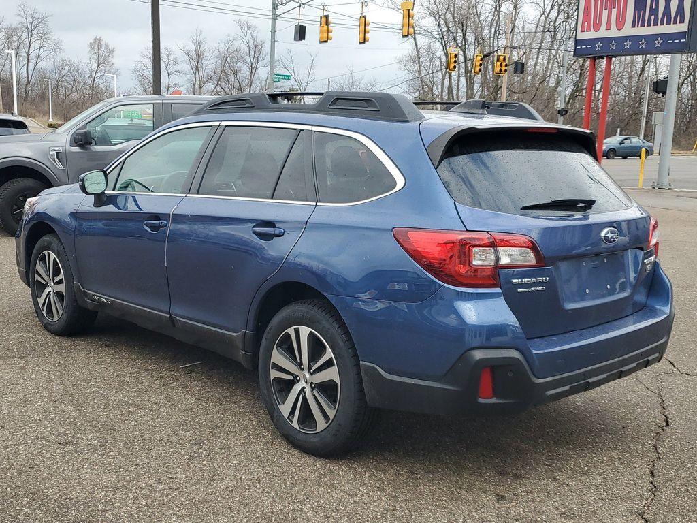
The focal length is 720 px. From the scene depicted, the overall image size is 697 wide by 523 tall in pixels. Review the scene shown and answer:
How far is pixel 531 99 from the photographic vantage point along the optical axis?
196 ft

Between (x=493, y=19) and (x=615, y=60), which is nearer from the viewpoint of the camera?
(x=493, y=19)

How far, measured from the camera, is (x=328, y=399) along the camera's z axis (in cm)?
346

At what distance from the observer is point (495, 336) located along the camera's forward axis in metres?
2.96

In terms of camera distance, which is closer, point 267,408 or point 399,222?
point 399,222

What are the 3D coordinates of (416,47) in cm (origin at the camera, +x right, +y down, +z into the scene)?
(578, -1807, 6044)

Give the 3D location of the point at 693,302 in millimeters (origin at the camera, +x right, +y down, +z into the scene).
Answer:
(3400, 399, 7047)

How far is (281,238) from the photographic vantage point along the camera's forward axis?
361 centimetres

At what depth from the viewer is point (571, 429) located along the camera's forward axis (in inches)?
157

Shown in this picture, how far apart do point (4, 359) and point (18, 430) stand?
133 cm

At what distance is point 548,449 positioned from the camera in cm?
371

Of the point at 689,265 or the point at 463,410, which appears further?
the point at 689,265

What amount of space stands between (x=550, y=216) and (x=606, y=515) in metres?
1.31

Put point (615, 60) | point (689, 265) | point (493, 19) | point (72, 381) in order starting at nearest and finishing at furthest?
point (72, 381)
point (689, 265)
point (493, 19)
point (615, 60)

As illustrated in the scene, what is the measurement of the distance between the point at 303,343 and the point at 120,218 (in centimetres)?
189

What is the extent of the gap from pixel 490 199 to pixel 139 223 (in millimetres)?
2394

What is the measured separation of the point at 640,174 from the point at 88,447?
22304 millimetres

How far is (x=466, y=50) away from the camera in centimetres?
5678

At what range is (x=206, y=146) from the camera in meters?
4.38

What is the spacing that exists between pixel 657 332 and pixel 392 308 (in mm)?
1490

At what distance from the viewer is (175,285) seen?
4.28 metres

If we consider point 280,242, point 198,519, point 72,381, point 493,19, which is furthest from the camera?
point 493,19

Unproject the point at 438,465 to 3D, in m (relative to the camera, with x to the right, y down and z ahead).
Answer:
(0.44, 1.00, 3.51)
